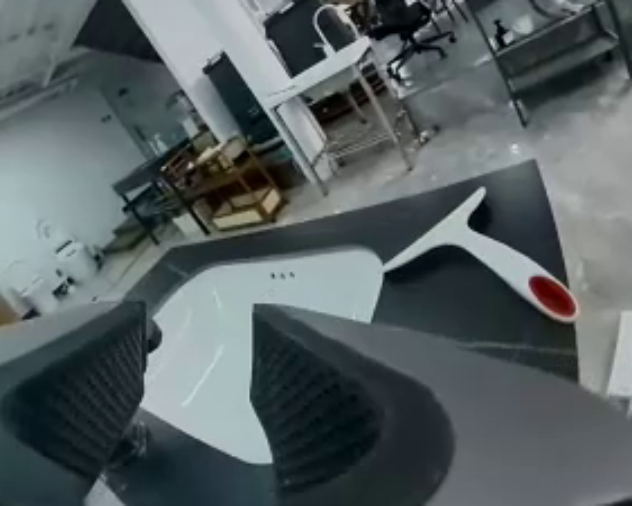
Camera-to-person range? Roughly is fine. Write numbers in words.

Not in view.

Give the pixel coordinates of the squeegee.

x=480, y=239

